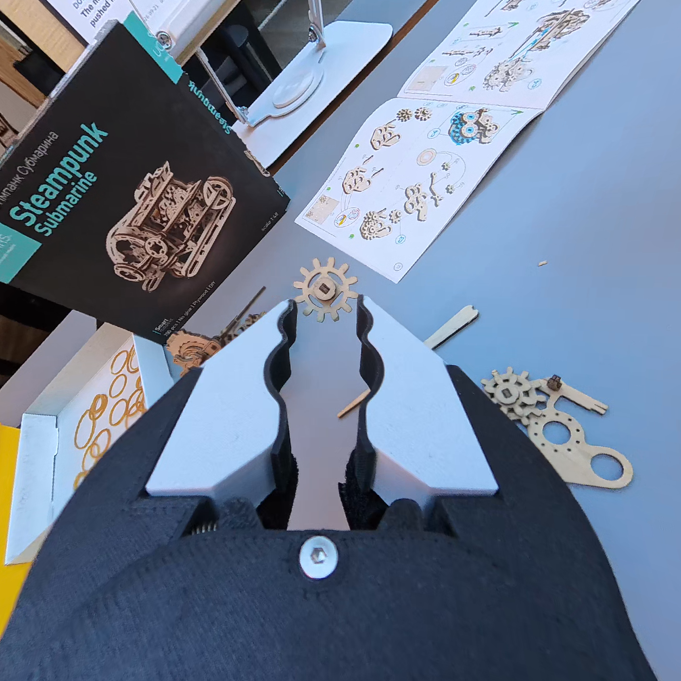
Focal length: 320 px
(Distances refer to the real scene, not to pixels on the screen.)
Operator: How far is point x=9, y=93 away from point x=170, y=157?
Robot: 425.5 centimeters
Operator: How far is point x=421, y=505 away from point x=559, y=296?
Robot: 15.8 centimeters
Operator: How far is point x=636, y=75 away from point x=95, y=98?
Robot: 33.6 centimeters
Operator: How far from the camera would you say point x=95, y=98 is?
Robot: 19.6 centimeters
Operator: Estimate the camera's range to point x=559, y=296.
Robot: 17.5 centimeters
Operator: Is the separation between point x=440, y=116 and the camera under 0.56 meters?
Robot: yep
